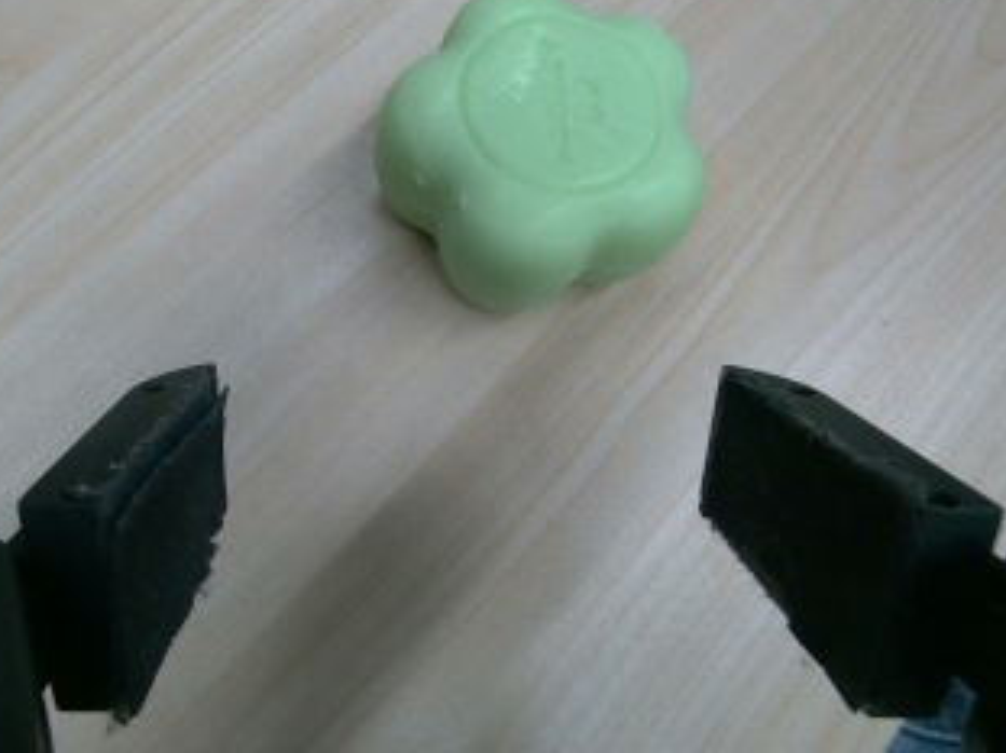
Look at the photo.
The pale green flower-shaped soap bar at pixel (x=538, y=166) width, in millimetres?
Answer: ~63 mm
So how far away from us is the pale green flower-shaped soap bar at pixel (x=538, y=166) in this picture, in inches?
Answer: ~5 in
